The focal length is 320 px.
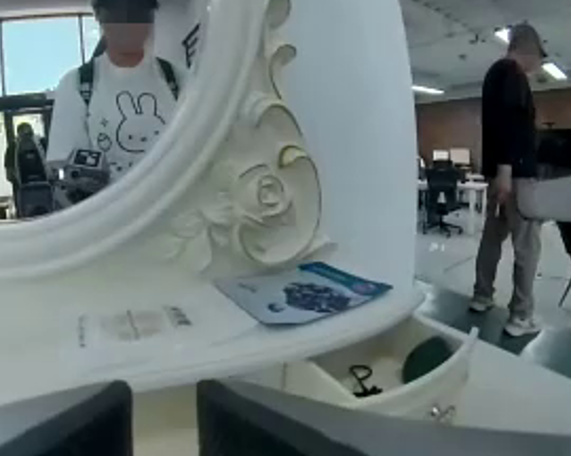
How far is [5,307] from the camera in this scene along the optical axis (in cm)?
20.6

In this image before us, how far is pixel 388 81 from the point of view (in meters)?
0.547

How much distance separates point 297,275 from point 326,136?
211 millimetres

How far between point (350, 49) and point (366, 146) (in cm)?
15.2

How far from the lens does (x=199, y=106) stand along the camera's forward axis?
28.1 centimetres

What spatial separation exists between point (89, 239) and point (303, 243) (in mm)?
242

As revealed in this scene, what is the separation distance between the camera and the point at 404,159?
1.954 feet

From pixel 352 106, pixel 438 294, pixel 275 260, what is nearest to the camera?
pixel 275 260

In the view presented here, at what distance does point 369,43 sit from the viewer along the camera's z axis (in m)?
0.509

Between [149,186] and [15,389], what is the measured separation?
0.196 m

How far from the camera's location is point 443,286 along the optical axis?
297.1 cm

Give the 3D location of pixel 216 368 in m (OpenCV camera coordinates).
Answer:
(-0.043, 0.099, 0.212)

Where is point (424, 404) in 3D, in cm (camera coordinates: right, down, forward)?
(10.7, 12.4, 22.7)

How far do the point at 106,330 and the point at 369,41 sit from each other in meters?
0.565

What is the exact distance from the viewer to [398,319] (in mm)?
304

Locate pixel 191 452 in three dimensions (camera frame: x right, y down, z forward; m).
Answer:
(-0.062, 0.185, 0.223)

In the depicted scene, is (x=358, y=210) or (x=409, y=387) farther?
(x=358, y=210)

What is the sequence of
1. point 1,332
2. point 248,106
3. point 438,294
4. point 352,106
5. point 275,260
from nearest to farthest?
point 1,332
point 248,106
point 275,260
point 352,106
point 438,294

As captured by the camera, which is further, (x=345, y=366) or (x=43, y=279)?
(x=345, y=366)

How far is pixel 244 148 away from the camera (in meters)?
0.328

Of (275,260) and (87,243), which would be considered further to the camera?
(275,260)

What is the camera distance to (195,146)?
283mm

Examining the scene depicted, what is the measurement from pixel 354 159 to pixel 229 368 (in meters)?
0.381
